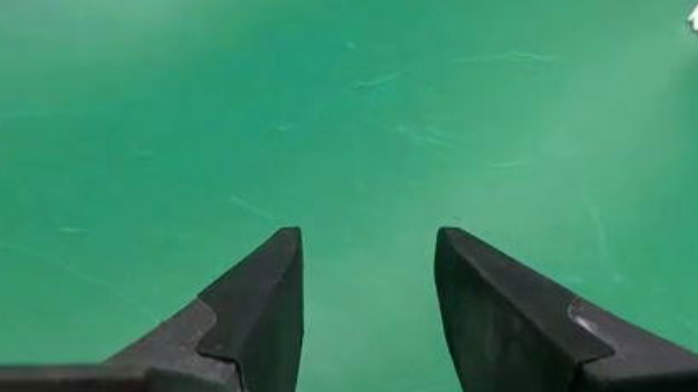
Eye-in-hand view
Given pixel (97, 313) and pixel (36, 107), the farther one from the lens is pixel (36, 107).
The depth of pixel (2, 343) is 15 centimeters.
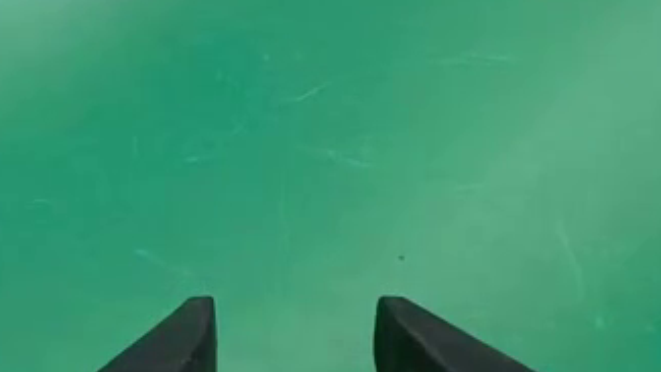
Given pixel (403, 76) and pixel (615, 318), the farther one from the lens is pixel (403, 76).
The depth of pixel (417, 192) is 26 centimeters.
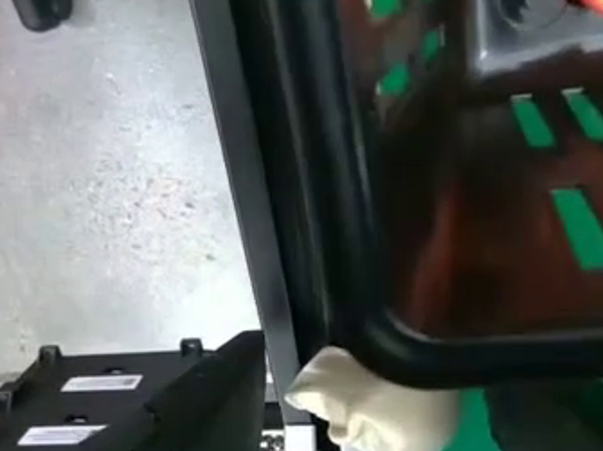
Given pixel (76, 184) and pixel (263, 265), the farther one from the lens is pixel (76, 184).
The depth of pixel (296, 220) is 10 centimeters.
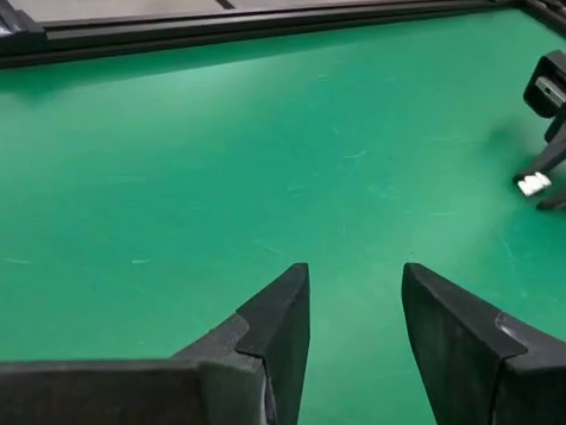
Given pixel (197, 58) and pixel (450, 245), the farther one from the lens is pixel (197, 58).
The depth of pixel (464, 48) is 44 centimeters.
